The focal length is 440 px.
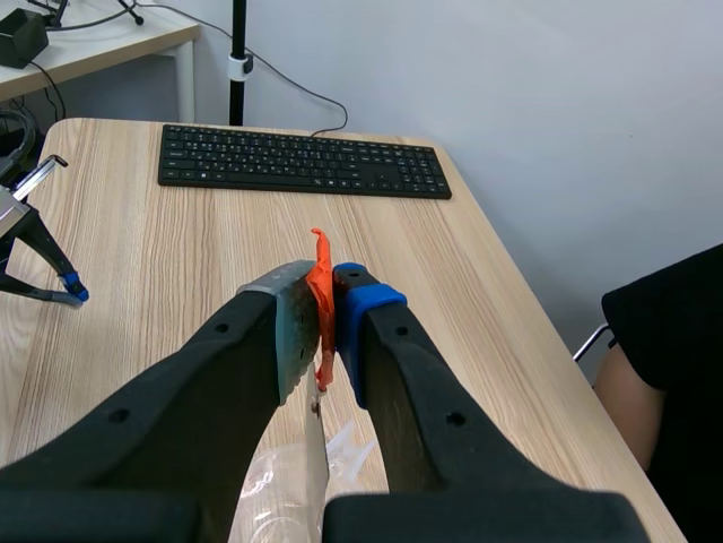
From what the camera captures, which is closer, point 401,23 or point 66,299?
point 66,299

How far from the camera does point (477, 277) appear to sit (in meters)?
0.59

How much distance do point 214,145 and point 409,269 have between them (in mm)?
321

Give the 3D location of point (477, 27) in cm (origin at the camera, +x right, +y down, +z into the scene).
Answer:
(16.5, -36.5, 66.3)

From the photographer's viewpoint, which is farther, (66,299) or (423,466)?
(66,299)

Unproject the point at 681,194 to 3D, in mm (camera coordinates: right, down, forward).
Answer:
(484, -116, 673)

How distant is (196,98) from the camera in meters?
0.96

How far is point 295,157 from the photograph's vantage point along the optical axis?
641 mm

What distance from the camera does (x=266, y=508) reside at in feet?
1.15

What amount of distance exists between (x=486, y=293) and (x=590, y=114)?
0.33 meters

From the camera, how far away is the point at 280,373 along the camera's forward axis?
10.7 cm

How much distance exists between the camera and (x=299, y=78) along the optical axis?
33.04 inches

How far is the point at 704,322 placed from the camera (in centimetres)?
47.7

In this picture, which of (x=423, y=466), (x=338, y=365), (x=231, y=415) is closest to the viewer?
(x=423, y=466)

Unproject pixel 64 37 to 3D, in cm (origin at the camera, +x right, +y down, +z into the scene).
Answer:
(-48.7, -37.1, 70.0)

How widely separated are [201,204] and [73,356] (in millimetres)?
234

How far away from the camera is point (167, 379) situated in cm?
7.1

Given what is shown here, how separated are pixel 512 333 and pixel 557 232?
0.34 metres

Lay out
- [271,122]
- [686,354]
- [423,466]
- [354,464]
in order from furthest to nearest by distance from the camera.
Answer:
[271,122], [686,354], [354,464], [423,466]

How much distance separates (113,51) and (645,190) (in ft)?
2.91

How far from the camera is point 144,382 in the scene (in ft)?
0.23

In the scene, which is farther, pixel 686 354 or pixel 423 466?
pixel 686 354

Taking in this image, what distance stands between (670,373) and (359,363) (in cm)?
56.4
